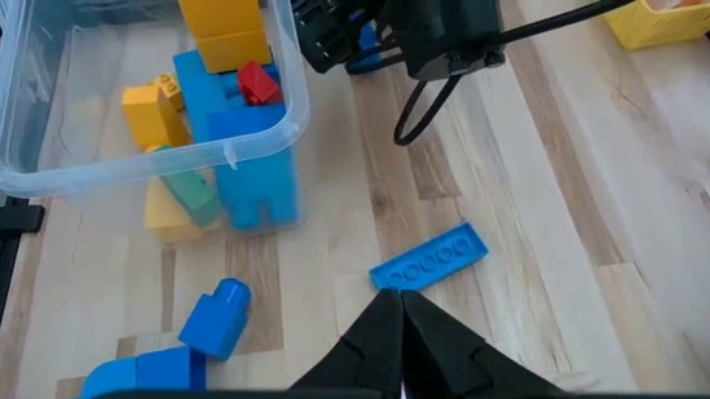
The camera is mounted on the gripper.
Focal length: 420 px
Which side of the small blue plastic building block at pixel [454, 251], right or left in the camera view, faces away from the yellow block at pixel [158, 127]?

Right

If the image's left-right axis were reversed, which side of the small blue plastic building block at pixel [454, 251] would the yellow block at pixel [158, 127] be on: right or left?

Right

